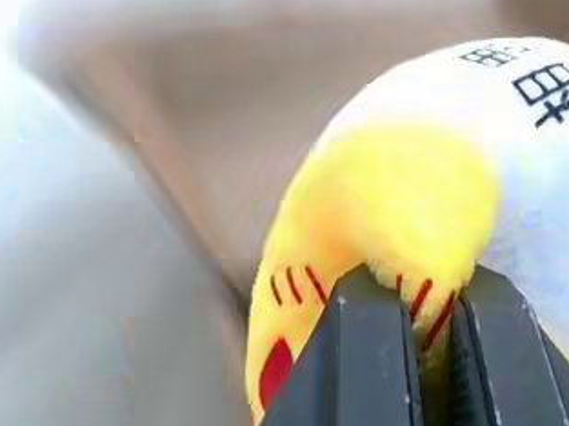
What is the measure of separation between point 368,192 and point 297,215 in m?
0.019

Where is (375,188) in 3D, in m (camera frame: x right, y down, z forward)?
(0.011, -0.003, 0.085)

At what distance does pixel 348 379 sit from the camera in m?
0.065

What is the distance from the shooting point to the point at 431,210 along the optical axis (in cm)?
8.1

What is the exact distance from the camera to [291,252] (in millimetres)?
102

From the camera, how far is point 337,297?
7.6cm

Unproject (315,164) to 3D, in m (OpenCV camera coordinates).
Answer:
(0.004, -0.007, 0.100)

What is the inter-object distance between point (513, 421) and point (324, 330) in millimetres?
21

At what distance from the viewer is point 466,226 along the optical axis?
0.267 ft

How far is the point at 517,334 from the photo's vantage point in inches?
2.72

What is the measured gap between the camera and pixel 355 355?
6.7 cm

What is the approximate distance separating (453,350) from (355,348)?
0.043 feet

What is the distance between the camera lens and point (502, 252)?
0.310ft

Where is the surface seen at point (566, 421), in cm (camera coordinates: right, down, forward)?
(2.5, 1.9, 6.1)

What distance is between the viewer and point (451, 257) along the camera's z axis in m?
0.078
